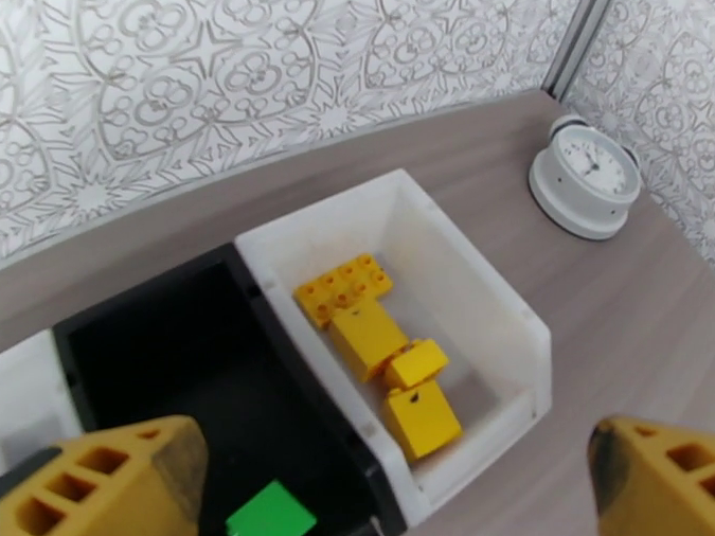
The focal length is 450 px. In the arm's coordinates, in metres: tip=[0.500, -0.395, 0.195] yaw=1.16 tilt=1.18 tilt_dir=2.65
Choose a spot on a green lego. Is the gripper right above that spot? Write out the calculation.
Green lego: at (269, 520)
Going straight down, the gripper lands at: (334, 503)
Offset right in the picture ~ -0.035 m
Offset up in the picture ~ -0.015 m
Picture right, in the arm's axes = (cos(yaw), sin(yaw)) = (cos(1.16), sin(1.16)) = (0.399, 0.917)
Picture up, in the arm's axes = (-sin(yaw), cos(yaw)) = (-0.917, 0.399)
Move = offset right * picture right + offset up * picture up = -0.035 * (0.399, 0.917) + (-0.015) * (-0.917, 0.399) = (0.000, -0.038) m
Goal = tip + move = (0.500, -0.395) + (0.000, -0.038) = (0.500, -0.433) m
Length of the move = sqrt(0.000**2 + (-0.038)**2) = 0.038 m
Lined up (within 0.02 m)? 0.038 >= 0.02, so no
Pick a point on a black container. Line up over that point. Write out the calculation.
Black container: at (157, 373)
Going straight down, the gripper lands at: (334, 503)
Offset right in the picture ~ -0.120 m
Offset up in the picture ~ 0.069 m
Picture right, in the arm's axes = (cos(yaw), sin(yaw)) = (cos(1.16), sin(1.16)) = (0.399, 0.917)
Picture up, in the arm's axes = (-sin(yaw), cos(yaw)) = (-0.917, 0.399)
Move = offset right * picture right + offset up * picture up = -0.120 * (0.399, 0.917) + 0.069 * (-0.917, 0.399) = (-0.111, -0.083) m
Goal = tip + move = (0.500, -0.395) + (-0.111, -0.083) = (0.389, -0.478) m
Length of the move = sqrt((-0.111)**2 + (-0.083)**2) = 0.139 m
Already lined up (within 0.02 m)? 0.139 >= 0.02, so no
